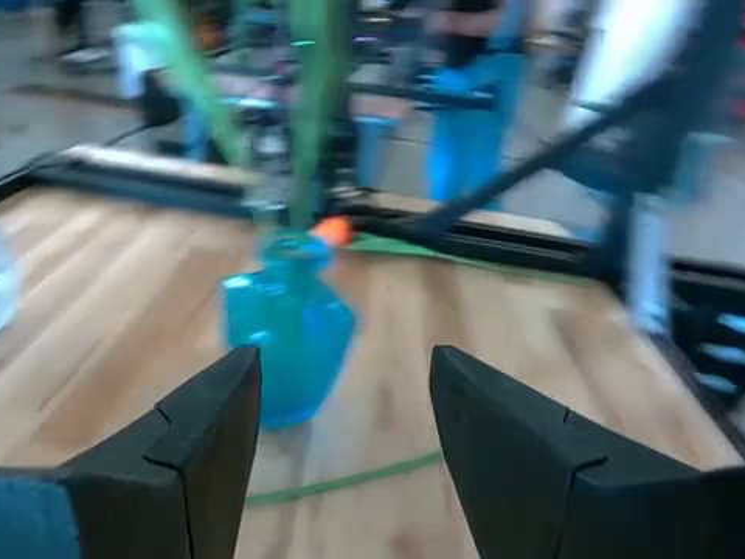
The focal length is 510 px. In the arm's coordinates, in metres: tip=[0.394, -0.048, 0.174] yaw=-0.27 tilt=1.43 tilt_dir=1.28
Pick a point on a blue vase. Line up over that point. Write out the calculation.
Blue vase: pixel (291, 317)
Where the gripper would land: below the image
Offset right in the image ≈ -0.009 m
Offset up in the image ≈ 0.166 m
Image right, in the arm's axes = (cos(yaw), sin(yaw)) = (cos(-0.27), sin(-0.27)) = (0.964, -0.267)
Image up, in the arm's axes = (-sin(yaw), cos(yaw)) = (0.267, 0.964)
Move = offset right × image right + offset up × image up = -0.009 × (0.964, -0.267) + 0.166 × (0.267, 0.964) = (0.036, 0.162) m
Goal = tip + move = (0.394, -0.048) + (0.036, 0.162) = (0.430, 0.114) m
Distance to move = √(0.036² + 0.162²) = 0.166 m
Already lined up (within 0.02 m)? 0.166 ≥ 0.02, so no
